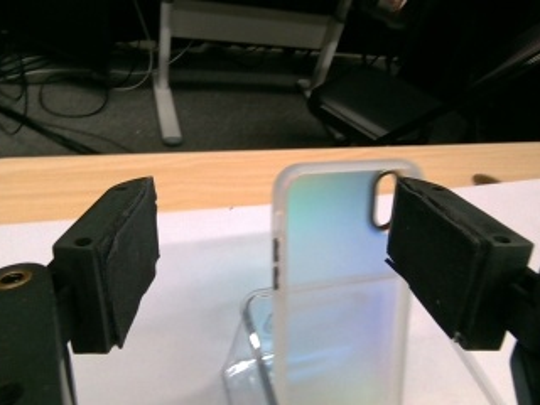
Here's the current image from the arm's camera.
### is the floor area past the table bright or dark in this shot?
Mostly dark

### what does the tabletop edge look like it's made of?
Light wood or wood laminate

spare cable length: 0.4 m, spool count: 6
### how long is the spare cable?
0.4 m

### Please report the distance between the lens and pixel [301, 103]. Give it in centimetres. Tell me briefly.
The depth is 181.4 cm.

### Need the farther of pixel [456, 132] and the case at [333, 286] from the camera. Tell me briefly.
Pixel [456, 132] is more distant.

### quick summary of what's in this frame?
Two black gripper fingers are open around a translucent, iridescent phone case standing on a white-covered table, with another clear plastic item behind it and cables and a dark chair in the background.

